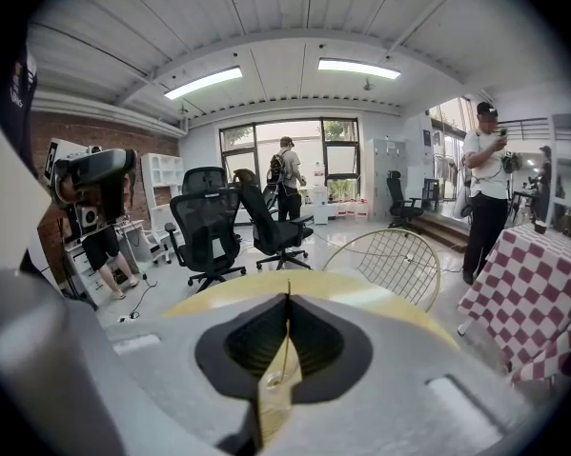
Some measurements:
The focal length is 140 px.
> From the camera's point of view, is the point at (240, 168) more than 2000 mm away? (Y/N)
Y
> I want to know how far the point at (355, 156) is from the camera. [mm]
~3406 mm
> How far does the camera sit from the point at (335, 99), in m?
~2.614 m
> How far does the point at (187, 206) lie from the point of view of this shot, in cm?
~84.9 cm
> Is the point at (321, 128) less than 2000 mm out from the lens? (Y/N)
N
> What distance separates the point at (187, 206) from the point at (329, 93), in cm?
~367.9 cm
